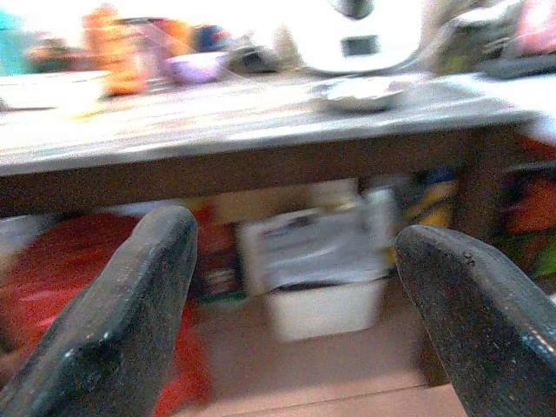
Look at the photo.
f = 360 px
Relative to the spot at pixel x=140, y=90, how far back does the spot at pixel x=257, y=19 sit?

6.0 inches

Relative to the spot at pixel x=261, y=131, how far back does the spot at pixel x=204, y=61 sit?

15.2 inches

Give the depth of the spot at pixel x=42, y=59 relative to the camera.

35.4 inches

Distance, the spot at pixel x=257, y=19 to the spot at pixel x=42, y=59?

22.6 inches

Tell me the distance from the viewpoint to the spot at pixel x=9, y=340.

34.1 inches

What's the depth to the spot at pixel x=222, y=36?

39.7 inches

